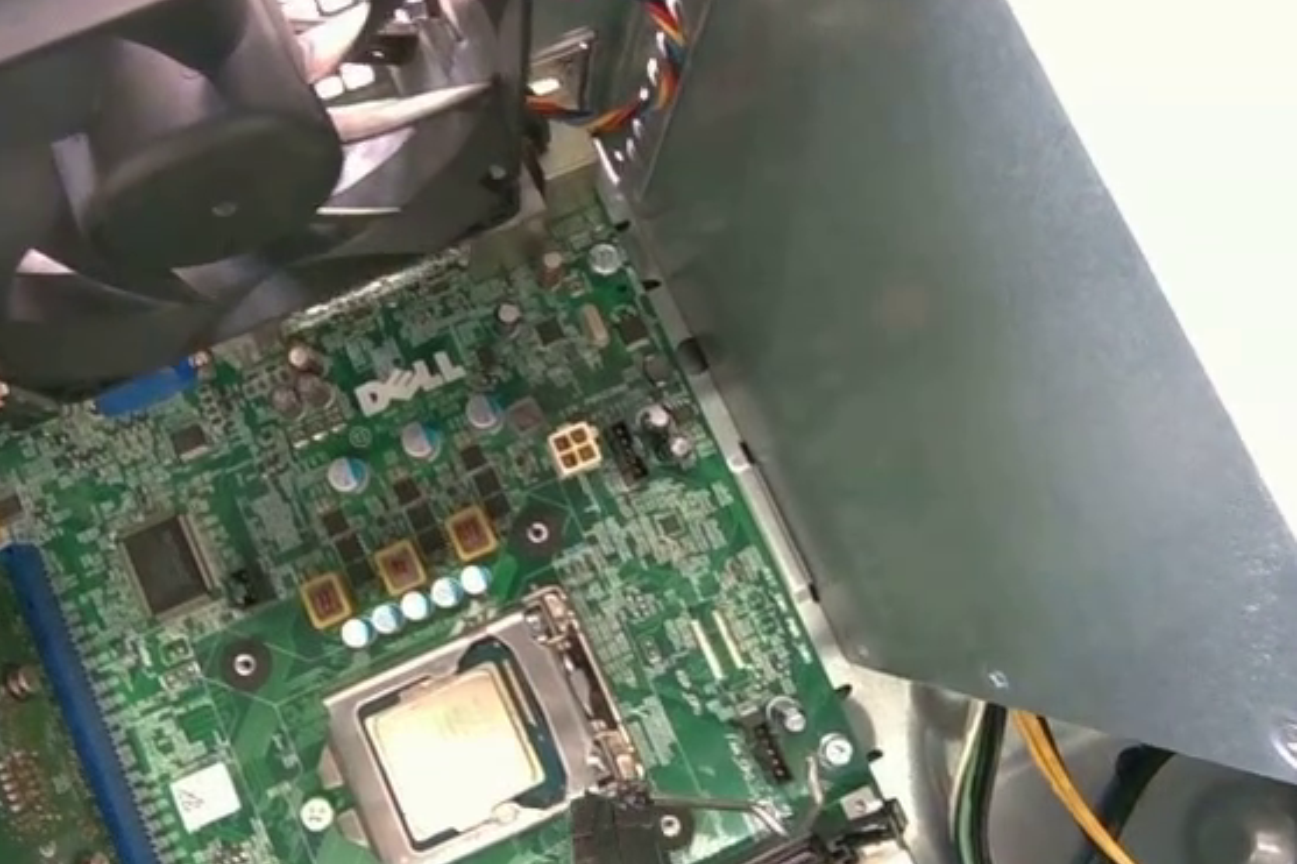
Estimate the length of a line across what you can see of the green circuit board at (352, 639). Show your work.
Real size ≈ 16.0 cm
Opposite edges: (111, 732), (740, 491)
Apparent size = √((740 - 111)² + (732 - 491)²) = 674 px
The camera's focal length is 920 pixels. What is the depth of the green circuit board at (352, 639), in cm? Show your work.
Depth = focal length · real size / apparent size = 920 · 16.0 / 674 = 21.8 cm
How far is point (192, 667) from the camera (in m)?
0.216
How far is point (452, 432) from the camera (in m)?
0.227
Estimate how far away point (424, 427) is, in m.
0.220
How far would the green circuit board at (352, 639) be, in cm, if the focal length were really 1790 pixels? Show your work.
Depth = focal length · real size / apparent size = 1790 · 16.0 / 674 = 42.5 cm
